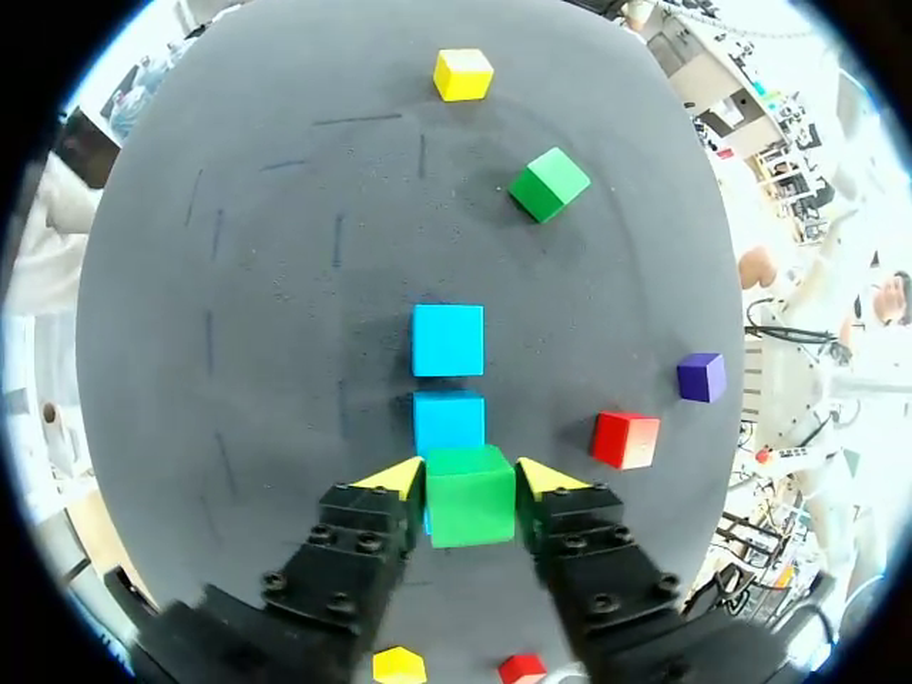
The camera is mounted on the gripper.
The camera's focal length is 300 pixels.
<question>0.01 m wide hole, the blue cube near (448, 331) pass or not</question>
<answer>No.</answer>
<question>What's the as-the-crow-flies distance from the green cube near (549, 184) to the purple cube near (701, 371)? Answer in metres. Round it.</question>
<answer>0.17</answer>
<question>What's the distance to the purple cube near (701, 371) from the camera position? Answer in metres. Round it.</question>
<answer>0.17</answer>
